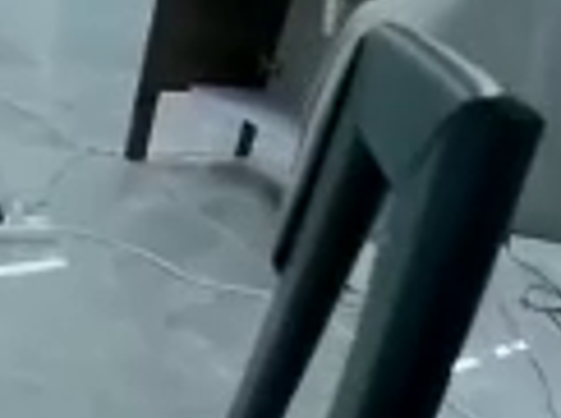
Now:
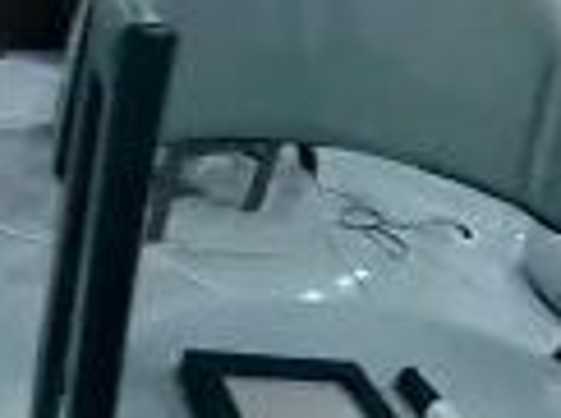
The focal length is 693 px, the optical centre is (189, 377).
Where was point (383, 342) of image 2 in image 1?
out of view
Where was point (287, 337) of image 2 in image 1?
out of view
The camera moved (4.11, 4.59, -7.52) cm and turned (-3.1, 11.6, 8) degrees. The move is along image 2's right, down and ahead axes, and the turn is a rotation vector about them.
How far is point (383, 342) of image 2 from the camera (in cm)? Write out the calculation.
In image 1: out of view, so can't triangulate
Depth ≈ 48.1 cm
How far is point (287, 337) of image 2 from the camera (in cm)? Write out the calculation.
In image 1: out of view, so can't triangulate
Depth ≈ 45.0 cm
